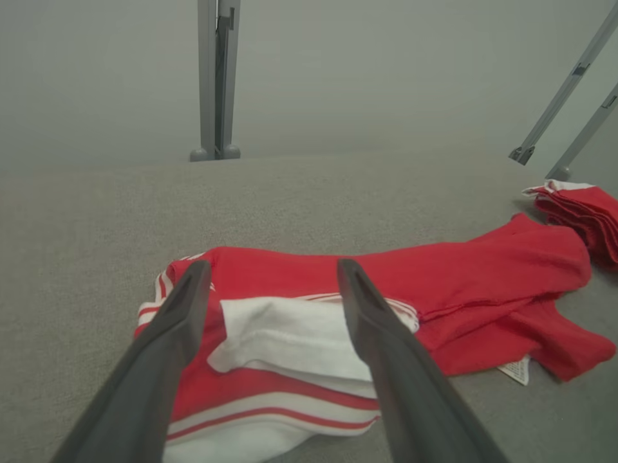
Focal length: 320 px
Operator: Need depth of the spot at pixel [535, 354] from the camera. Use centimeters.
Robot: Somewhere near 26.4 centimeters.
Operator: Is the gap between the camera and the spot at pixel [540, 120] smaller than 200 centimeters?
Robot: yep
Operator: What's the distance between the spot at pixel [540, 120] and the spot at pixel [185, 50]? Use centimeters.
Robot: They're about 106.3 centimeters apart.
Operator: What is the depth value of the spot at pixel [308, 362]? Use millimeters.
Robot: About 159 millimeters.
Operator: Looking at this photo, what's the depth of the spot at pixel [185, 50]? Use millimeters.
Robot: Somewhere near 549 millimeters.
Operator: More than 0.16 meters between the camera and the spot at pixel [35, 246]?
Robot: yep
